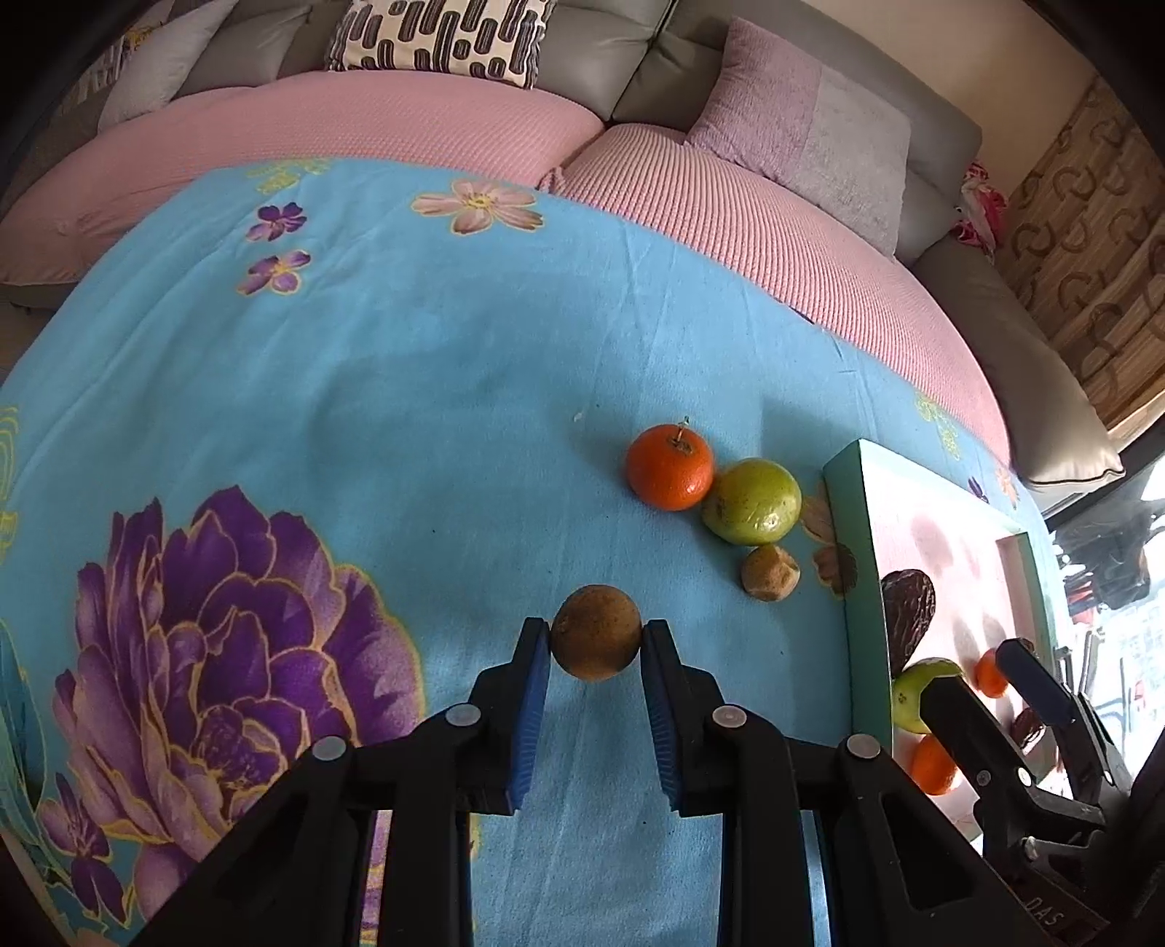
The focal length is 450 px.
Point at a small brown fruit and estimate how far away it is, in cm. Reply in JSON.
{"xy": [596, 629], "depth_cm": 10.8}
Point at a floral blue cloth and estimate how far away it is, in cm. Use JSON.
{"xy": [321, 435], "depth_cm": 14.9}
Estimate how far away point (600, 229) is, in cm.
26.6
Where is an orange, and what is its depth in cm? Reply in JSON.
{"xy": [669, 458], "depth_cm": 16.8}
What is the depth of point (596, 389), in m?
0.203
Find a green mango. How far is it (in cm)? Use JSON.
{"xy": [908, 685], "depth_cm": 16.0}
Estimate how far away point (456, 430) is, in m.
0.170
